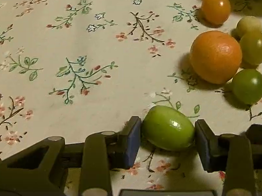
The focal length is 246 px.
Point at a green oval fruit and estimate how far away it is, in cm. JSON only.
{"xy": [168, 127], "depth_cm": 13.9}
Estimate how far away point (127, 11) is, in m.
0.24
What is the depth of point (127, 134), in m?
0.11
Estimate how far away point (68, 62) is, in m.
0.19
